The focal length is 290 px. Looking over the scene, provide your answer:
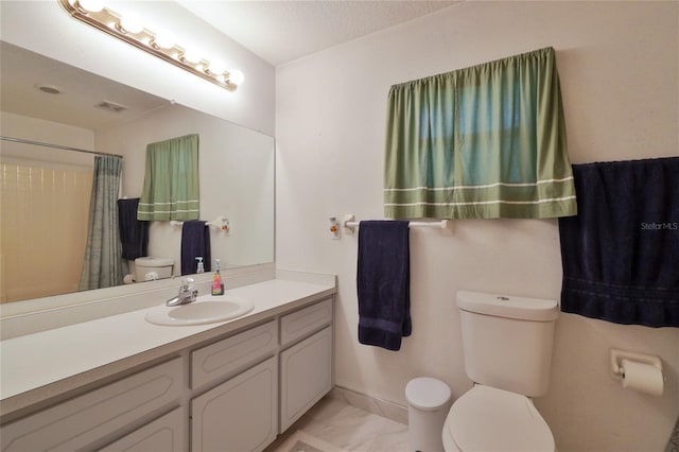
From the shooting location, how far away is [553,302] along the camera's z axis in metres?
1.34

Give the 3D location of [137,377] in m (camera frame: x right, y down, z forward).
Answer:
(-0.68, 0.51, 0.97)

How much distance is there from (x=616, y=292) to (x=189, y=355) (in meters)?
1.80

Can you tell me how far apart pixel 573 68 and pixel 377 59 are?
103 cm

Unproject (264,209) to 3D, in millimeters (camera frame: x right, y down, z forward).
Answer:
(-573, -126, 2195)

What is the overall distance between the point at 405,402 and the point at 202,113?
2.18 m

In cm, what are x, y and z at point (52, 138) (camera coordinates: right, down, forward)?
(-121, -37, 120)

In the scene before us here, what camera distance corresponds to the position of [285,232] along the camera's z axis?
220cm

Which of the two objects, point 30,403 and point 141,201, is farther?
point 141,201

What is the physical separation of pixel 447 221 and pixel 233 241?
4.50 feet

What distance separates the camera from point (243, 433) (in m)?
1.31

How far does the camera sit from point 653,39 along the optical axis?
3.98 feet

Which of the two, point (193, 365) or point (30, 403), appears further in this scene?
point (193, 365)

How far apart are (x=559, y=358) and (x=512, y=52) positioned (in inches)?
60.2

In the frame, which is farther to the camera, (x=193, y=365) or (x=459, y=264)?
(x=459, y=264)

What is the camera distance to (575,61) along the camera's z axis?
52.6 inches

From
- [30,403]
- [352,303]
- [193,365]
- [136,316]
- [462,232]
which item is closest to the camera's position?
[30,403]

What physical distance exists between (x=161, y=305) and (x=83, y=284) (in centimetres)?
35

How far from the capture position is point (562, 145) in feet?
4.33

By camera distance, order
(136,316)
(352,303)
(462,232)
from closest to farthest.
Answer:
(136,316), (462,232), (352,303)

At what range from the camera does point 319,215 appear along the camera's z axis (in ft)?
6.68

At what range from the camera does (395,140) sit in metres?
1.70

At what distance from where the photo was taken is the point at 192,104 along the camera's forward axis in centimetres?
172
